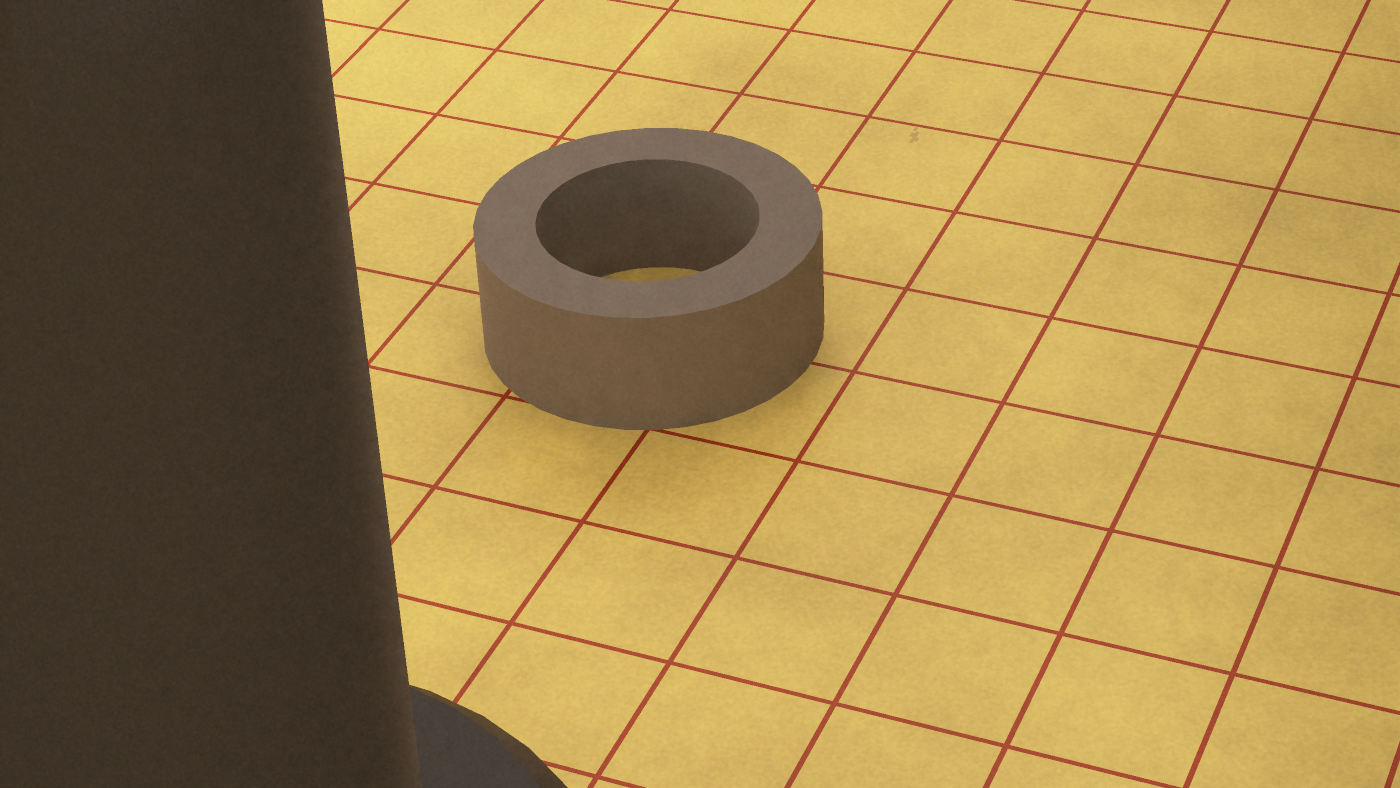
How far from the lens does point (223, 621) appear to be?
253 mm

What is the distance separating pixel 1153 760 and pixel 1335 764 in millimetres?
22

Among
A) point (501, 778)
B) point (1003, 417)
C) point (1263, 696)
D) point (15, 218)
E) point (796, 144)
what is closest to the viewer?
point (15, 218)

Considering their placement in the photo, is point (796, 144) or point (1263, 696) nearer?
point (1263, 696)

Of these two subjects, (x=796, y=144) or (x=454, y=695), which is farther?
(x=796, y=144)

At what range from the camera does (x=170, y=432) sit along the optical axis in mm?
240

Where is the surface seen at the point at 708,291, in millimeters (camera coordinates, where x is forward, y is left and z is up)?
(416, -1, 14)

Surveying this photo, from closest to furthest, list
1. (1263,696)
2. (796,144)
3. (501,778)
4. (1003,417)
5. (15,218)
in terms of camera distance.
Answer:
1. (15,218)
2. (501,778)
3. (1263,696)
4. (1003,417)
5. (796,144)

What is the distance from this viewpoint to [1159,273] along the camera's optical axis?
44.9 centimetres

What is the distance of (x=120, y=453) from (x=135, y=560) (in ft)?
0.035

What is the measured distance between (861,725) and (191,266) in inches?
6.27

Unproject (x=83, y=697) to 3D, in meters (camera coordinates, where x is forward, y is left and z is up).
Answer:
(0.252, 0.051, -0.025)

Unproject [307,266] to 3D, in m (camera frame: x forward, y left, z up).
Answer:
(0.244, 0.032, 0.010)

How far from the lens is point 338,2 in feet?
1.728

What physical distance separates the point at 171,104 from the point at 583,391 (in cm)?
19.9

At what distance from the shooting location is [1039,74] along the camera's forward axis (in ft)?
1.632

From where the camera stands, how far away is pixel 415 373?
1.431ft

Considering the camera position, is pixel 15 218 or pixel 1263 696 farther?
pixel 1263 696

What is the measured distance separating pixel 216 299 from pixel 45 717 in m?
0.042

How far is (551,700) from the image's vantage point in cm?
37.8

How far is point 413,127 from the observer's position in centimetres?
49.2

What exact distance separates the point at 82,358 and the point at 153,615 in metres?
0.027

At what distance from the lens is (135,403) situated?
23.7 centimetres
